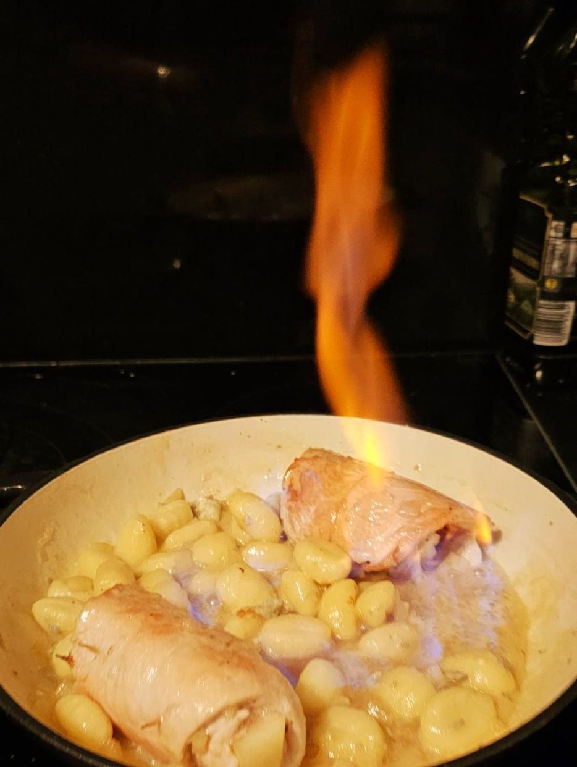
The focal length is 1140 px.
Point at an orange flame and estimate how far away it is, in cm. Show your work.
Location: (351, 241)
Edges: (348, 67), (367, 459)
Span in the image = sqrt((367 - 348)^2 + (459 - 67)^2) = 392 px
Real span ≈ 21.1 cm
Depth = focal length * real span / span in the image = 1140 * 21.1 / 392 = 61.4 cm
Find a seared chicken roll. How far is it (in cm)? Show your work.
Location: (365, 509)
Edges: (284, 491), (485, 541)
Span in the image = sqrt((485 - 284)^2 + (541 - 491)^2) = 207 px
Real span ≈ 8.5 cm
Depth = focal length * real span / span in the image = 1140 * 8.5 / 207 = 46.8 cm
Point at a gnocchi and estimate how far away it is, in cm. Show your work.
Location: (456, 722)
Edges: (421, 741), (492, 702)
Span in the image = sqrt((492 - 421)^2 + (741 - 702)^2) = 81 px
Real span ≈ 2.9 cm
Depth = focal length * real span / span in the image = 1140 * 2.9 / 81 = 40.8 cm
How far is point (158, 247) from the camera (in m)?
0.61
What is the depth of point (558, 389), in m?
0.61
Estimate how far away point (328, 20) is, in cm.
55.7
